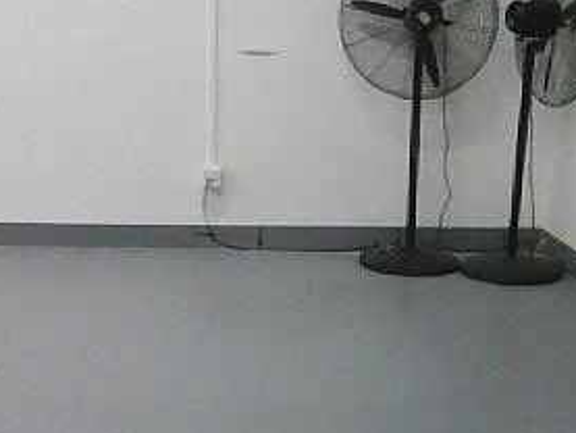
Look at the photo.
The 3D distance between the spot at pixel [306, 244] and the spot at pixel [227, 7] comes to 0.98 meters.
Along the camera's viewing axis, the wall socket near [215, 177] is 4.10 meters out.
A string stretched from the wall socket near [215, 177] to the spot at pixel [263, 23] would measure 0.62 meters.
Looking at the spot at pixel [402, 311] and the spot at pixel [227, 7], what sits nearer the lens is the spot at pixel [402, 311].
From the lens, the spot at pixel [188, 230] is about 4.16 meters away.
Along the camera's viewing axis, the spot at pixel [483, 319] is 3.32 meters out.
